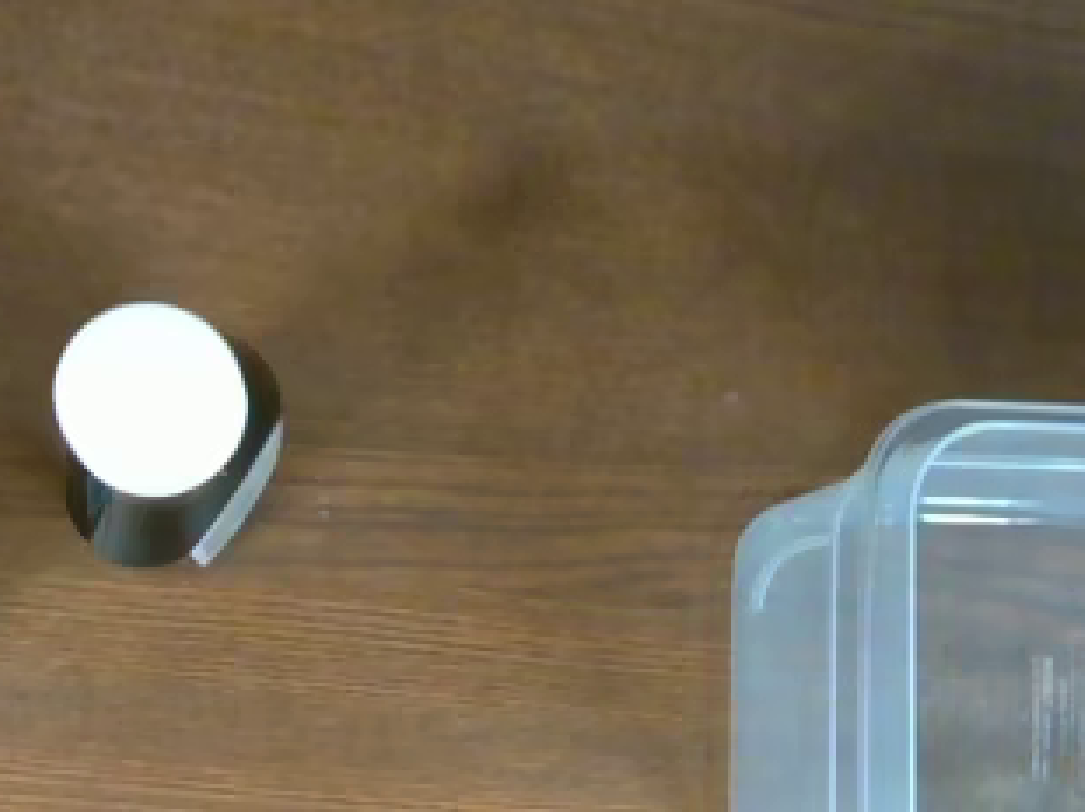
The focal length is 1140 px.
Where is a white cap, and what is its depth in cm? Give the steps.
Position in the image: (152, 390)
Endpoints: (54, 400), (246, 400)
Size in the image = 246 − 54 = 192 px
Physical size ≈ 3.0 cm
Distance = focal length × physical size / size in the image = 1140 × 3.0 / 192 = 17.8 cm
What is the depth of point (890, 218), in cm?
32.9
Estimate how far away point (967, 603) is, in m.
0.32
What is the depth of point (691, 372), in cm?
31.5
